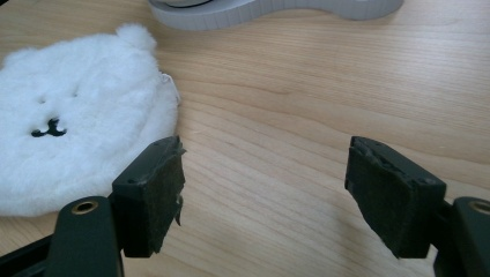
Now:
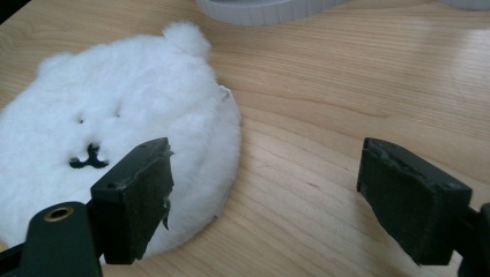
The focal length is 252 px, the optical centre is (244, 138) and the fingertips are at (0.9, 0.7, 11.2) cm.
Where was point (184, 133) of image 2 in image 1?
[128, 105]
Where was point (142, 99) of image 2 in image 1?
[96, 81]
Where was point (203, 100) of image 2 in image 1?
[145, 81]
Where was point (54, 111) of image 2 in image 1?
[19, 94]
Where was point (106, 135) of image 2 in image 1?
[65, 110]
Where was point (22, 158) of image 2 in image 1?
out of view
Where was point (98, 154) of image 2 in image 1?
[57, 125]
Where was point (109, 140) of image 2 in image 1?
[67, 114]
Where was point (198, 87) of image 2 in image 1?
[141, 70]
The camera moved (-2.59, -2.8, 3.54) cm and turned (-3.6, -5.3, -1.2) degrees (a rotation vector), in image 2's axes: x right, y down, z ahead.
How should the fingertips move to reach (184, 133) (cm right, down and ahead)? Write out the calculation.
Same point in image 1: (128, 105)
Lens distortion: small
Without the rotation = (128, 105) rotated by (3.6, 5.3, 1.2) degrees = (155, 88)
Shift in y = 88 − 133 = -45 px
Pixels from centre = 88 − 138 = -50 px
Depth = (focal length × move down − pixels from centre × move ahead) / shift = (252 × (-2.8) − (-50) × 3.54) / (-45) = (-705.6 − (-177)) / (-45) = -528.6 / (-45) = 11.7 cm
Right of the camera = (x − centre x) × depth / focal length = (184 − 244) × 11.7 / 252 = -2.8 cm
Down from the camera = (y − centre y) × depth / focal length = (133 − 138) × 11.7 / 252 = -0.2 cm
Offset = (right, down, depth) − fingertips = (-2.8, -0.2, 11.7) − (0.9, 0.7, 11.2) = (-3.7, -0.9, 0.5) cm
If I closed now, would that point be between the fingertips? maybe
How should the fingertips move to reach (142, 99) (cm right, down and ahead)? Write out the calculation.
Same point in image 1: (96, 81)
Lens distortion: small
Without the rotation = (96, 81) rotated by (3.6, 5.3, 1.2) degrees = (125, 64)
Shift in y = 64 − 99 = -35 px
Pixels from centre = 64 − 138 = -74 px
Depth = (focal length × move down − pixels from centre × move ahead) / shift = (252 × (-2.8) − (-74) × 3.54) / (-35) = (-705.6 − (-261.96)) / (-35) = -443.64 / (-35) = 12.7 cm
Right of the camera = (x − centre x) × depth / focal length = (142 − 244) × 12.7 / 252 = -5.1 cm
Down from the camera = (y − centre y) × depth / focal length = (99 − 138) × 12.7 / 252 = -2.0 cm
Offset = (right, down, depth) − fingertips = (-5.1, -2.0, 12.7) − (0.9, 0.7, 11.2) = (-6.0, -2.7, 1.5) cm
If I closed now, would that point be between the fingertips? no
